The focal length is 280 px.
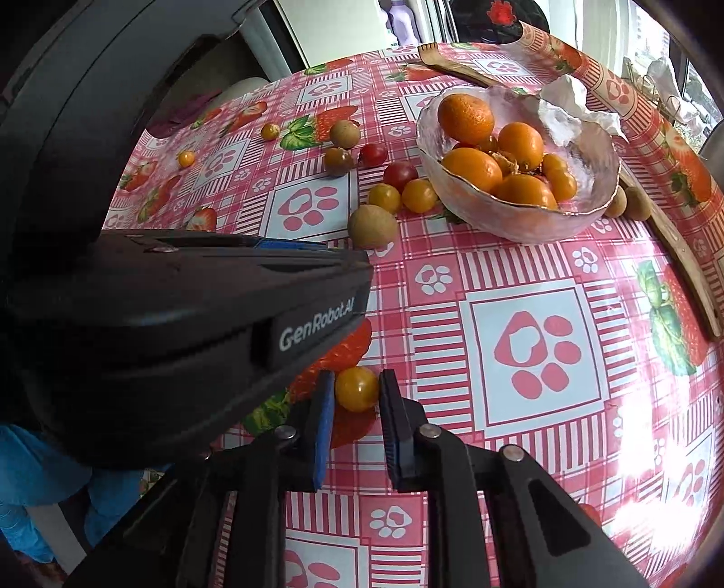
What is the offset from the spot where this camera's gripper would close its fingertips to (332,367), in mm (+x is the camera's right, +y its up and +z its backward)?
(-13, 6, -13)

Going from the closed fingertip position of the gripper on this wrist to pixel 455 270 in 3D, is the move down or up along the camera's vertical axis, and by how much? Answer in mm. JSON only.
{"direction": "up", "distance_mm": 57}

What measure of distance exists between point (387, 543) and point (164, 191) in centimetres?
45.2

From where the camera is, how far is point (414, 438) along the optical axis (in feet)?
0.247

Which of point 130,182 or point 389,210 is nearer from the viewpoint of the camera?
point 389,210

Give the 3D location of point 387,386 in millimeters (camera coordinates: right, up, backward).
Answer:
(12, -30, -103)

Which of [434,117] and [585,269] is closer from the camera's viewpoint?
[585,269]

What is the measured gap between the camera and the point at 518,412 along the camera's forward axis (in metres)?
0.107

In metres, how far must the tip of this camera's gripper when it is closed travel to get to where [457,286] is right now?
0.072

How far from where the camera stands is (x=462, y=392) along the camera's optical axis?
119 millimetres

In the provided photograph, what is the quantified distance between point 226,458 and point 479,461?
0.074 m

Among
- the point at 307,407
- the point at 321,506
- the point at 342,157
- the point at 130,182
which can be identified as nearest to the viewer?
the point at 307,407

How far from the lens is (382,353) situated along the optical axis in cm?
13.7

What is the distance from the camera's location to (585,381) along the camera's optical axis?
0.100 metres

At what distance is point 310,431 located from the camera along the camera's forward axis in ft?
0.259

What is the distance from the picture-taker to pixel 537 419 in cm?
10.3

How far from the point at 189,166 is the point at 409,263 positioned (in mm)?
361

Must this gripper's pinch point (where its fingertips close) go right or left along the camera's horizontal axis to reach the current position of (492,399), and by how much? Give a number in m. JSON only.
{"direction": "right", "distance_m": 0.063}

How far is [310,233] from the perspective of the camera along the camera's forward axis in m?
0.182

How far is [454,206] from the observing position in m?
0.129

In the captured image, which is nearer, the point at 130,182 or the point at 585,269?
the point at 585,269

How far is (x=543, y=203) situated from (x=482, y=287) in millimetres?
56

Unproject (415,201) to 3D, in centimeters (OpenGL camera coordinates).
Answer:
(3.5, 6.3, -15.2)

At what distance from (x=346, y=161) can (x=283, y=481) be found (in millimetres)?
198

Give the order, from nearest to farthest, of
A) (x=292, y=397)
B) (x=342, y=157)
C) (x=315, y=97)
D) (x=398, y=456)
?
(x=398, y=456)
(x=292, y=397)
(x=342, y=157)
(x=315, y=97)

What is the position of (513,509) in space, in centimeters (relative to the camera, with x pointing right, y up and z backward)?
(3.8, -4.8, -4.5)

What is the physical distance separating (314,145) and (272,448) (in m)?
0.251
